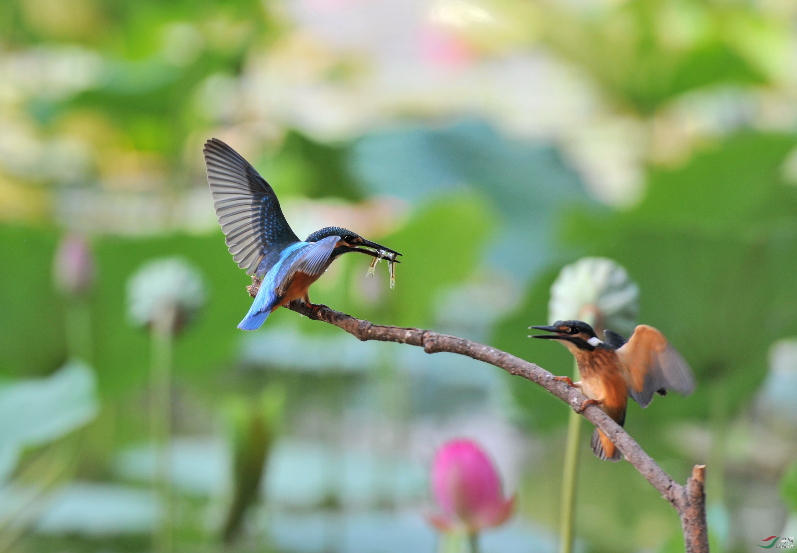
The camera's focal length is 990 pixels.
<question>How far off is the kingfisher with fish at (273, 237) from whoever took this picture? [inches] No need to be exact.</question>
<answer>Roughly 35 in.</answer>
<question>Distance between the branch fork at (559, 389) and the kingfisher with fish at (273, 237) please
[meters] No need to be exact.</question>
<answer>Looks like 0.29 m.</answer>
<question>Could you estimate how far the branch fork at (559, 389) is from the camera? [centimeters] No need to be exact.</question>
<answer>79 cm.</answer>
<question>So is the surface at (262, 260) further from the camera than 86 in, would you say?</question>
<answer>No.</answer>
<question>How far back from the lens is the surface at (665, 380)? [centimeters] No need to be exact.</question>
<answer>Roughly 85 cm from the viewpoint.</answer>
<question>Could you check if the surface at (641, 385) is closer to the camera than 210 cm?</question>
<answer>Yes.</answer>
